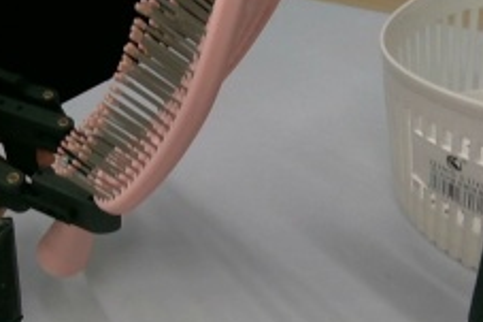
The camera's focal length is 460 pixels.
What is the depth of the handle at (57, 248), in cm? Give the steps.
Actual span: about 2.9 cm
Opposite edges: (39, 241), (87, 260)
Span in the image = sqrt((87 - 39)^2 + (260 - 241)^2) = 52 px
Distance = focal length * actual span / span in the image = 460 * 2.9 / 52 = 25.7 cm
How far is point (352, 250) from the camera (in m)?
0.262
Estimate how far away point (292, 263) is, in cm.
26.8
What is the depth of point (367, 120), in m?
0.344
